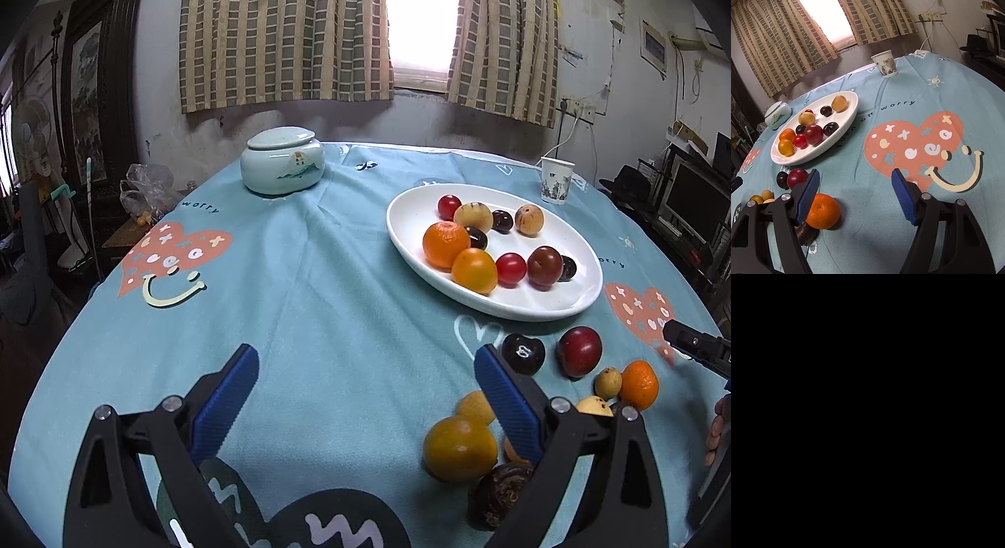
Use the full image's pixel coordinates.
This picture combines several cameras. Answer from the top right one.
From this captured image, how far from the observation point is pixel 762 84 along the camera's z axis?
0.94 m

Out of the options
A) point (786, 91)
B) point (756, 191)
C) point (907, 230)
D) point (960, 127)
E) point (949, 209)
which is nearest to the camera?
point (949, 209)

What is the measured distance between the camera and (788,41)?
693 mm

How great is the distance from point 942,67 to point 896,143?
29.0 centimetres

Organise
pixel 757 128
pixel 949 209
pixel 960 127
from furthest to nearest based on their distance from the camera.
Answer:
pixel 757 128 > pixel 960 127 > pixel 949 209

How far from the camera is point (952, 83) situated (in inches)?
8.80

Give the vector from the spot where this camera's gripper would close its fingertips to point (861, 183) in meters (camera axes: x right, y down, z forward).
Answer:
(0.003, 0.022, 0.030)

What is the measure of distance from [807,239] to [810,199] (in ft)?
0.27

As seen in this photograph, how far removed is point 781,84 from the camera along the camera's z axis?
96.8cm

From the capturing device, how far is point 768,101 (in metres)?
1.17

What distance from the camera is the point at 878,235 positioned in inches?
4.14

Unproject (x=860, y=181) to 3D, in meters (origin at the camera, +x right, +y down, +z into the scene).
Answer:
(-0.009, 0.057, 0.162)

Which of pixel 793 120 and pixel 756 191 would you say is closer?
pixel 756 191

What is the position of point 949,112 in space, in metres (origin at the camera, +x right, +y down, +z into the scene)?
(0.135, -0.039, 0.180)

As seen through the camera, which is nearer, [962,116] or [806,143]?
[962,116]

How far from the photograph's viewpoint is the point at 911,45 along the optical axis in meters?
0.82

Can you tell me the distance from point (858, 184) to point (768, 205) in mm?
114

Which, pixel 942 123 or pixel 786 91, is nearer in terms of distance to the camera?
pixel 942 123

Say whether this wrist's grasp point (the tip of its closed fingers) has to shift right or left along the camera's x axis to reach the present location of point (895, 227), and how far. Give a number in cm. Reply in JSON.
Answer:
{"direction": "right", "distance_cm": 4.0}

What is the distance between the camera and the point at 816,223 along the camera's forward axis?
10.9cm

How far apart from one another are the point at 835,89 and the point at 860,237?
1.624ft

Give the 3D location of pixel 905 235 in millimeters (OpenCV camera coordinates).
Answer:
(39, 96, 96)

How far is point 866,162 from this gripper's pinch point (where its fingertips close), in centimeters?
5.0

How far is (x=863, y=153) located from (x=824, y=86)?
527 millimetres

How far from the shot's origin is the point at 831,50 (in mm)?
838

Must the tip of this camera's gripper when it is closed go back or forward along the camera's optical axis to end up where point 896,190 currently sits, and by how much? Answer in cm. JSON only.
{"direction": "back", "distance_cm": 2.5}

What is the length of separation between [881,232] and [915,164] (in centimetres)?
8.9
